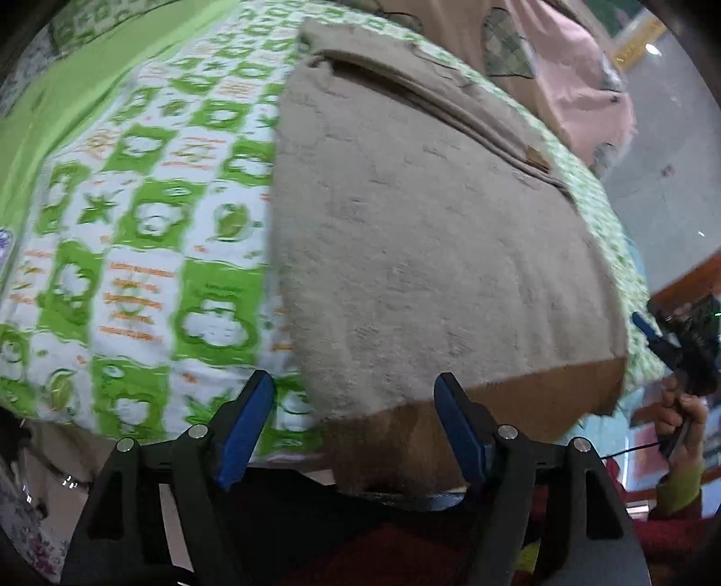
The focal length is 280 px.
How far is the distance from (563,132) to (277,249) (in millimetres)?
968

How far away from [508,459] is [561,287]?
0.286m

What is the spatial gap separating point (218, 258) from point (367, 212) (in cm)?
10.2

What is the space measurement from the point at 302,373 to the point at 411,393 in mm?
63

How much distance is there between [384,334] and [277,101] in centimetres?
22.3

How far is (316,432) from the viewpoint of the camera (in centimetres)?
12.8

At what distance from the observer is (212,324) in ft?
0.392

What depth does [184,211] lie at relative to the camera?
13.1cm

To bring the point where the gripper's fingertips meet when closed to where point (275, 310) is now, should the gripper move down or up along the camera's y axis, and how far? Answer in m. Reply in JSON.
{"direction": "up", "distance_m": 0.030}

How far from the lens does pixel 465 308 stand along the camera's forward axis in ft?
0.618

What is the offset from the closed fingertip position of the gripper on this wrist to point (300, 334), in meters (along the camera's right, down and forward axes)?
(-0.027, -0.018, 0.006)

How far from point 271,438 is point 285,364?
38 millimetres

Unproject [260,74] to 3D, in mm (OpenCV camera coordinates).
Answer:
(-99, -238, 206)

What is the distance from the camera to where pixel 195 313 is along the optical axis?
118 millimetres

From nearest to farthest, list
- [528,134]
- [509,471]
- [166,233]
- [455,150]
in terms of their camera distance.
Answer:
[509,471]
[166,233]
[455,150]
[528,134]

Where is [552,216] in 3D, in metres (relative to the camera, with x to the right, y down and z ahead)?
(0.294, -0.127, 0.324)

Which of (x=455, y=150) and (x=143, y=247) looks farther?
(x=455, y=150)

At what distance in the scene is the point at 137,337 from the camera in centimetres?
10.1

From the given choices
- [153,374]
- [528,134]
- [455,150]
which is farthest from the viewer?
[528,134]

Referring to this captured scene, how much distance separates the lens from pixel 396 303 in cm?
16.6

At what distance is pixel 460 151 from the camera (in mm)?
287

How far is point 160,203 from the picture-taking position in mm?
126

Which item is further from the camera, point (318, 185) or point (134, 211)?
point (318, 185)

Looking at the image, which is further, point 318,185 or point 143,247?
point 318,185

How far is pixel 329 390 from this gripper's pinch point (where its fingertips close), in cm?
1.6

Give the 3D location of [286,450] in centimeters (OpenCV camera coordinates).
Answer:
(-3.4, 7.3, 12.0)

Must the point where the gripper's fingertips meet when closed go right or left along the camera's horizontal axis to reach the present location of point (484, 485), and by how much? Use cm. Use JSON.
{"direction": "right", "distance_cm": 3.7}
